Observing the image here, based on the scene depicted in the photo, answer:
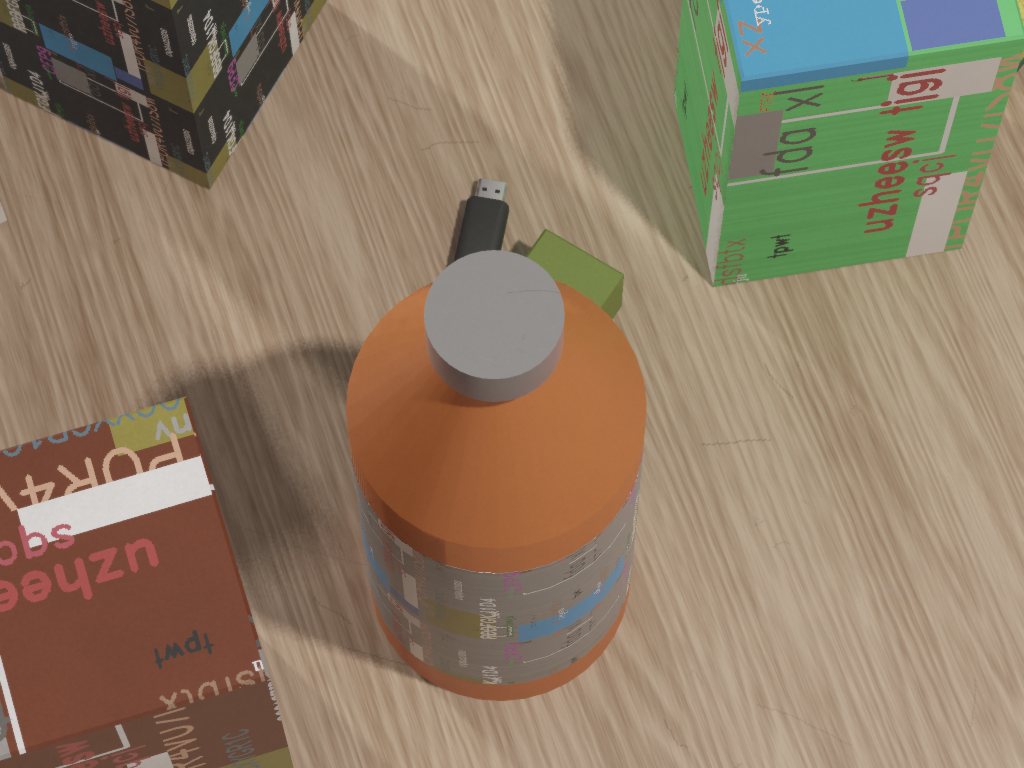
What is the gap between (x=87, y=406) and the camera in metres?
0.85

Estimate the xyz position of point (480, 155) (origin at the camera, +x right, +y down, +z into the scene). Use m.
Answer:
(-0.009, -0.064, 0.878)

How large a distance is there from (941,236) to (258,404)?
19.1cm

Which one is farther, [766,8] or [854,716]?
[854,716]

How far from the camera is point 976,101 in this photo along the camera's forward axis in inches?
30.75

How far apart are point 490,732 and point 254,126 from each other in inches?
7.41

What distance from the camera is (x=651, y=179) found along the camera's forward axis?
0.88 metres

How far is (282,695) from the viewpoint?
820 millimetres

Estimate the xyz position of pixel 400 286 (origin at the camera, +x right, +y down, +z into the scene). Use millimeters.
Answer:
(-31, -27, 863)

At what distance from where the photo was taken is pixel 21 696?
65.3 centimetres

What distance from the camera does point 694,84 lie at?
0.83 m

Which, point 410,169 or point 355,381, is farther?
point 410,169

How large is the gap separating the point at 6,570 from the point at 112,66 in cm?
20.7

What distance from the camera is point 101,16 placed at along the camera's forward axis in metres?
0.80

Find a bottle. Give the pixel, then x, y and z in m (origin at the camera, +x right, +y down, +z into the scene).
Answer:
(497, 476), at (-0.003, 0.020, 0.694)

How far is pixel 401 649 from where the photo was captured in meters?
0.81

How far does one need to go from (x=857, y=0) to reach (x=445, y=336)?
15.5cm

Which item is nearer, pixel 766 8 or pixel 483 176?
pixel 766 8
